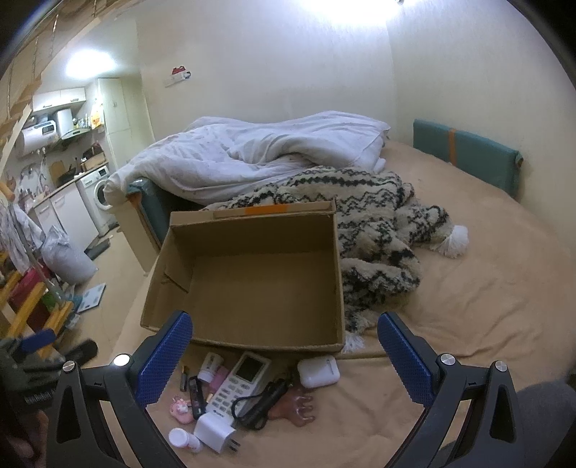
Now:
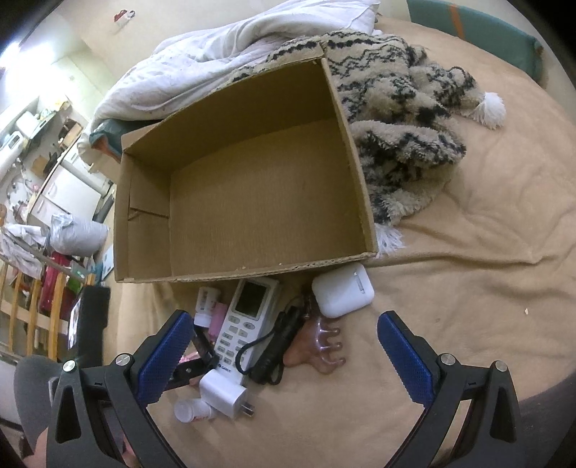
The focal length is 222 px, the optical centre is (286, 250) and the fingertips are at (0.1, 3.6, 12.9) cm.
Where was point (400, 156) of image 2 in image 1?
[371, 287]
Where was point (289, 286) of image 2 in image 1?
[279, 365]
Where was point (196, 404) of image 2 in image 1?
[190, 435]
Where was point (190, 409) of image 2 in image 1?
[185, 436]
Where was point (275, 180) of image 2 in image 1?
[279, 287]
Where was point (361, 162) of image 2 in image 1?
[344, 289]
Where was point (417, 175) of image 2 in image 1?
[382, 299]
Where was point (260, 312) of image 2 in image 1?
[255, 379]
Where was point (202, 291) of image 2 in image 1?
[210, 355]
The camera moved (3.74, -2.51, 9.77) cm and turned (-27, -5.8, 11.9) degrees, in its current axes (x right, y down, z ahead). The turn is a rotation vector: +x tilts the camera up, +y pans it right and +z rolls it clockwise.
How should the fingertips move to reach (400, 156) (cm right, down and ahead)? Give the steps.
Same point in image 1: (371, 287)
Lens distortion: too large to triangulate
Depth by eye ≈ 18.5 cm
Right of the camera ≈ 11.4 cm
Down from the camera ≈ -9.3 cm
Offset = (right, down, depth) − fingertips = (11.4, -9.3, 18.5) − (0.1, 3.6, 12.9) = (11.3, -12.9, 5.6) cm
Would closing now pinch that exact spot? no
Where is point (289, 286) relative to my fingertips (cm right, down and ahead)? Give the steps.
Same point in image 1: (279, 365)
Lens distortion: too large to triangulate
Depth by eye ≈ 23.0 cm
Right of the camera = (x − centre x) × depth ÷ focal length = (289 − 286) × 23.0 ÷ 222 = 0.3 cm
Down from the camera = (y − centre y) × depth ÷ focal length = (286 − 250) × 23.0 ÷ 222 = 3.7 cm
Offset = (right, down, depth) − fingertips = (0.3, 3.7, 23.0) − (0.1, 3.6, 12.9) = (0.2, 0.1, 10.1) cm
Would closing now pinch that exact spot? no
